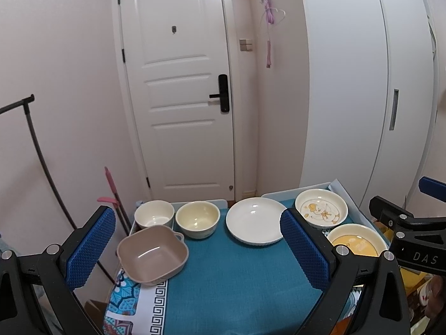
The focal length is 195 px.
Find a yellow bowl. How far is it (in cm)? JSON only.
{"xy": [198, 218], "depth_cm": 56.9}
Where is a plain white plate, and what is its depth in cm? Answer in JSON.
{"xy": [255, 221], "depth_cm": 55.6}
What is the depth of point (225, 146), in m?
1.447
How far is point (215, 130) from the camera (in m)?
1.407
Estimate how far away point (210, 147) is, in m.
1.470
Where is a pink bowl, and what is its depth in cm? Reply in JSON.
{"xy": [153, 254], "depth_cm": 47.7}
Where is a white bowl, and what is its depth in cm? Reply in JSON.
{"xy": [154, 214], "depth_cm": 58.9}
